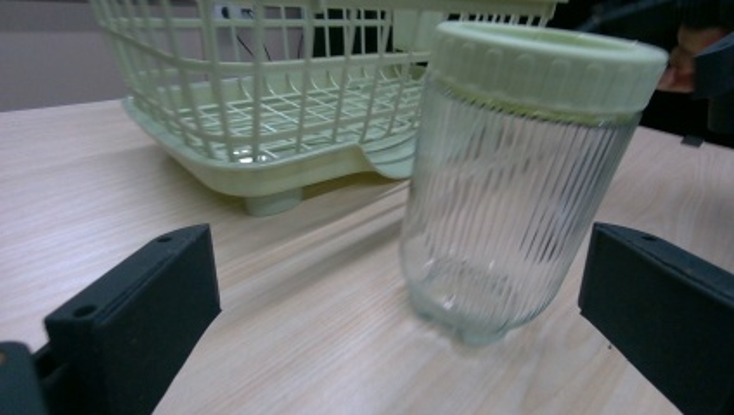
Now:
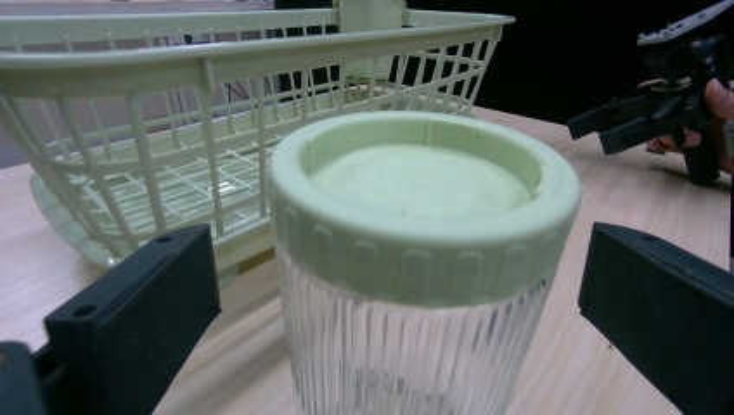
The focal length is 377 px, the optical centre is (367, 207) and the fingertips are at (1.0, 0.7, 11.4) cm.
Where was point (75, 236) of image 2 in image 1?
[170, 141]
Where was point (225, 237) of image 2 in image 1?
[302, 155]
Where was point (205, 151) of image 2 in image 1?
[302, 68]
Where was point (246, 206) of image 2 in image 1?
[322, 130]
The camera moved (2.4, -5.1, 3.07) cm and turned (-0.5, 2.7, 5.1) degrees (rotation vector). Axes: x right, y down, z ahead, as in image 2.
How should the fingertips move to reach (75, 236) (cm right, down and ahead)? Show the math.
Match in image 1: (170, 141)
Lens distortion: small
With the camera's turn undone = (170, 141) rotated by (0.5, -2.7, -5.1) degrees = (141, 155)
Shift in y = 155 − 236 = -81 px
Pixels from centre = 155 − 207 = -52 px
Depth = (focal length × move down − pixels from centre × move ahead) / shift = (377 × (-5.1) − (-52) × 3.07) / (-81) = (-1922.7 − (-159.64)) / (-81) = -1763.06 / (-81) = 21.8 cm
Right of the camera ≈ -17.1 cm
Down from the camera ≈ 1.6 cm
Offset = (right, down, depth) − fingertips = (-17.1, 1.6, 21.8) − (1.0, 0.7, 11.4) = (-18.1, 0.9, 10.4) cm
Between the fingers? no
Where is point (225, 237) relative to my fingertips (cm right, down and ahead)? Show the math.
Match in image 1: (302, 155)
Lens distortion: small
With the camera's turn undone = (302, 155) rotated by (0.5, -2.7, -5.1) degrees = (279, 158)
Shift in y = 158 − 237 = -79 px
Pixels from centre = 158 − 207 = -49 px
Depth = (focal length × move down − pixels from centre × move ahead) / shift = (377 × (-5.1) − (-49) × 3.07) / (-79) = (-1922.7 − (-150.43)) / (-79) = -1772.27 / (-79) = 22.4 cm
Right of the camera = (x − centre x) × depth / focal length = (225 − 367) × 22.4 / 377 = -8.4 cm
Down from the camera = (y − centre y) × depth / focal length = (237 − 207) × 22.4 / 377 = 1.8 cm
Offset = (right, down, depth) − fingertips = (-8.4, 1.8, 22.4) − (1.0, 0.7, 11.4) = (-9.4, 1.1, 11.0) cm
Between the fingers? no
